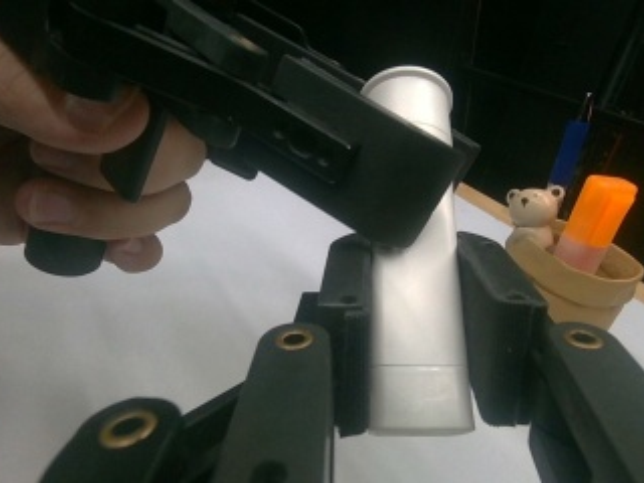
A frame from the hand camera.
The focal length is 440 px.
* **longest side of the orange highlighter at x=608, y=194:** 5 cm
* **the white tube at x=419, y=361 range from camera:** 8 cm
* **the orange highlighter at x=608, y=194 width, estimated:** 2 cm
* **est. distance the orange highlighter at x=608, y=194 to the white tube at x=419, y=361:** 19 cm
